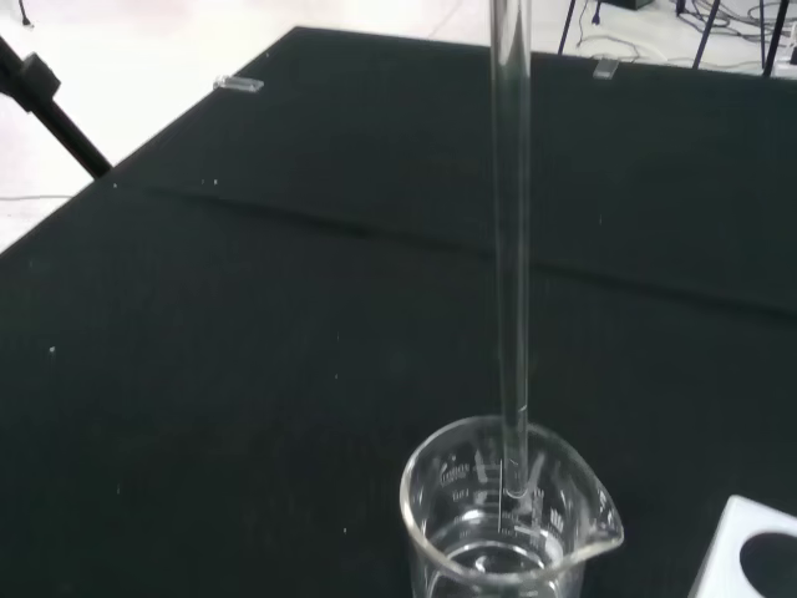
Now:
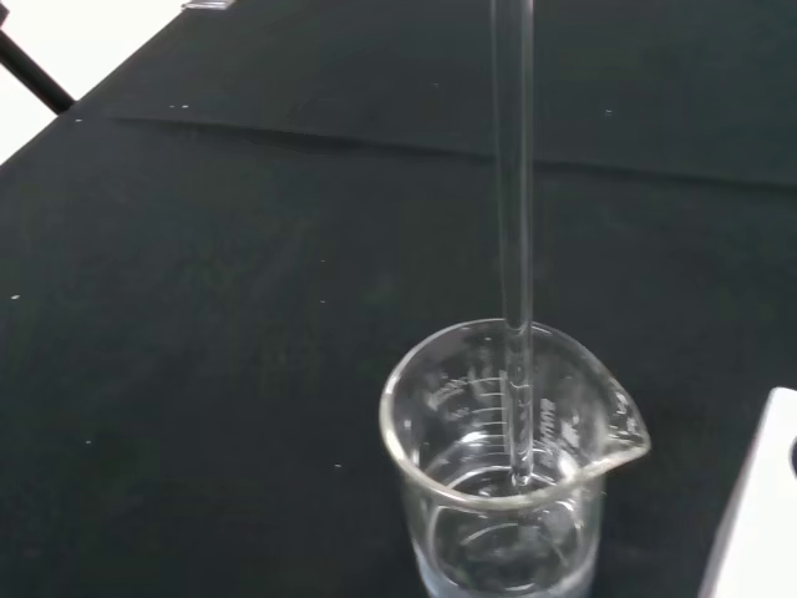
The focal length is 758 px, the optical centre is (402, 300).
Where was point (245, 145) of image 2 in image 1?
[270, 222]
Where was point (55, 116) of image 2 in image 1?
[92, 180]
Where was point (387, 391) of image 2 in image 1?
[406, 471]
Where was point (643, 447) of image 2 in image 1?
[618, 539]
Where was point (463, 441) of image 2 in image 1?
[464, 518]
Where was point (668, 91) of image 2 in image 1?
[653, 204]
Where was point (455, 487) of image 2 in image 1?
[453, 558]
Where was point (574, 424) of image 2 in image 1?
[561, 512]
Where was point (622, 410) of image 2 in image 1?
[602, 506]
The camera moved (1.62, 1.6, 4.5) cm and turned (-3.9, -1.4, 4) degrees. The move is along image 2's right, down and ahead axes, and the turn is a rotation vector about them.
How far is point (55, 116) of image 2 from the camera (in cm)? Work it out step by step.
Same point in image 1: (92, 180)
Lens distortion: small
Corrected for the turn = (92, 180) rotated by (3.9, 1.4, -4) degrees = (100, 149)
Disparity in x = 100 - 55 = 45 px
Pixels from centre = 100 - 402 = -302 px
Depth = (focal length × move right - pixels from centre × move ahead) / disparity = (758 × 1.62 - (-302) × 4.5) / 45 = (1227.96 - (-1359)) / 45 = 2586.96 / 45 = 57.5 cm
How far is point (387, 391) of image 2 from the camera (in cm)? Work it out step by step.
Same point in image 1: (406, 471)
Lens distortion: small
Corrected for the turn = (406, 471) rotated by (3.9, 1.4, -4) degrees = (434, 416)
Disparity in x = 434 - 387 = 47 px
Pixels from centre = 434 - 402 = 32 px
Depth = (focal length × move right - pixels from centre × move ahead) / disparity = (758 × 1.62 - 32 × 4.5) / 47 = (1227.96 - 144) / 47 = 1083.96 / 47 = 23.1 cm
